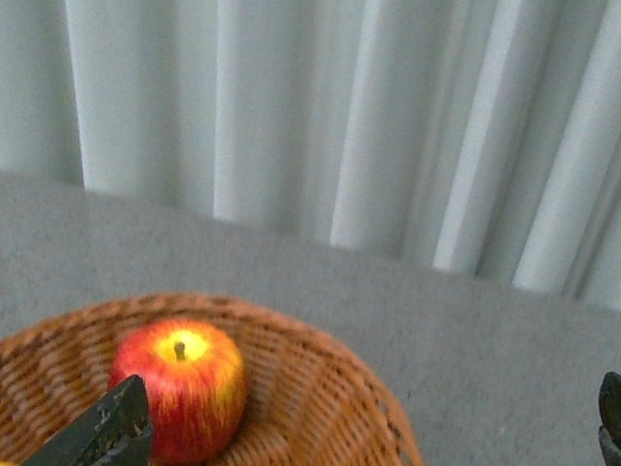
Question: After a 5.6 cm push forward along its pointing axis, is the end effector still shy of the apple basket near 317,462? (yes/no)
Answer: Yes

